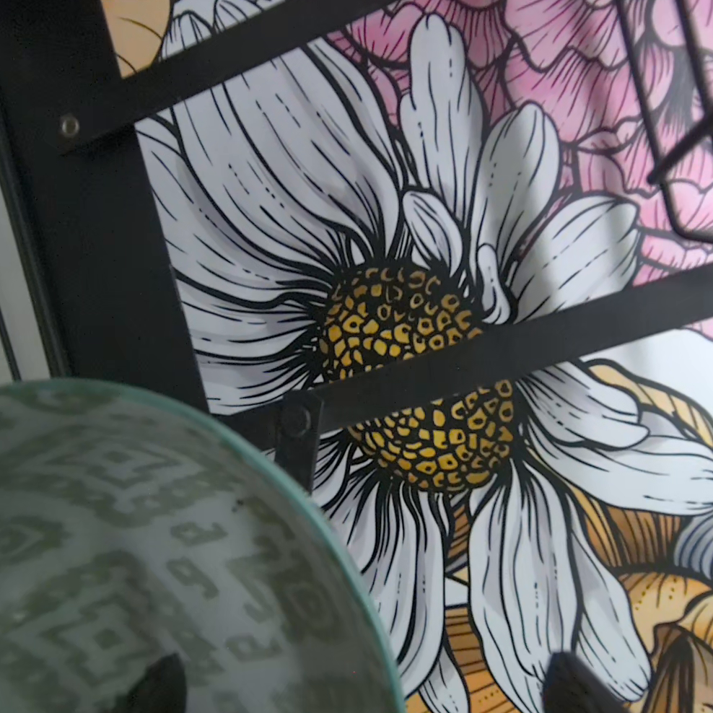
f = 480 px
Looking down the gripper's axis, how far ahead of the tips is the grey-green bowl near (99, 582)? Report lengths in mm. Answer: 35 mm
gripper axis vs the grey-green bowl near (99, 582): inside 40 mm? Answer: No
